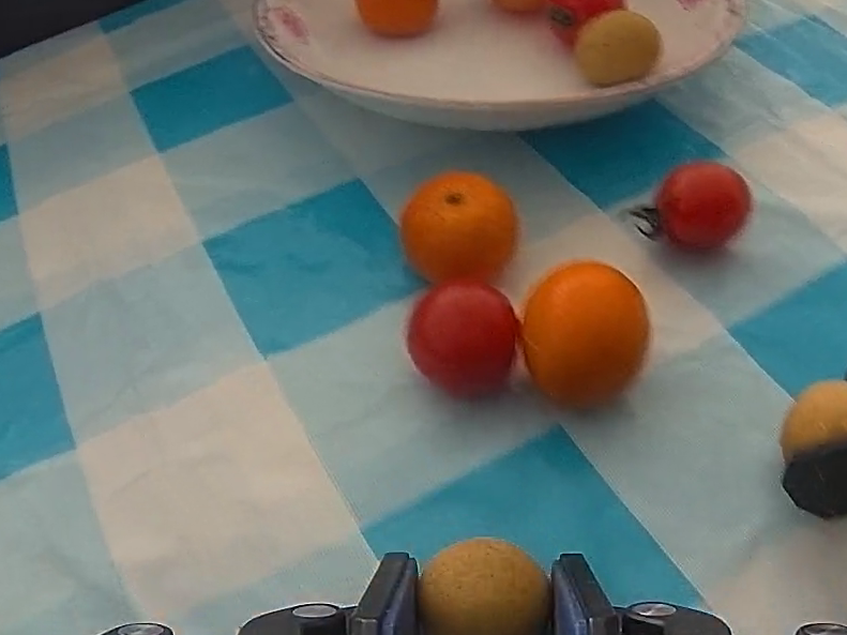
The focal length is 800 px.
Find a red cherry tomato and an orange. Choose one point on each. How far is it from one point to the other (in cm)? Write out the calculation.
Red cherry tomato: at (465, 328), depth: about 18.0 cm
Orange: at (584, 318), depth: about 17.5 cm
Gap in the image plane: about 2.6 cm
Depth gap = 18.0 - 17.5 = 0.5 cm
Total distance = sqrt(gap in the image plane^2 + depth gap^2) = sqrt(2.6^2 + 0.5^2) = 2.6 cm
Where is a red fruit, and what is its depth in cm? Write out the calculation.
Pixel: (702, 207)
Edges: (664, 179), (731, 238)
Size in the image = sqrt((731 - 664)^2 + (238 - 179)^2) = 89 px
True size: about 2.4 cm
Depth = focal length * true size / size in the image = 800 * 2.4 / 89 = 21.6 cm
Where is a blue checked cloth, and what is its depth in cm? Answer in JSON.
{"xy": [48, 361], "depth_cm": 19.6}
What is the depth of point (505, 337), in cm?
18.2
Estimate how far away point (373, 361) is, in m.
0.20
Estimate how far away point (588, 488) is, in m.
0.18
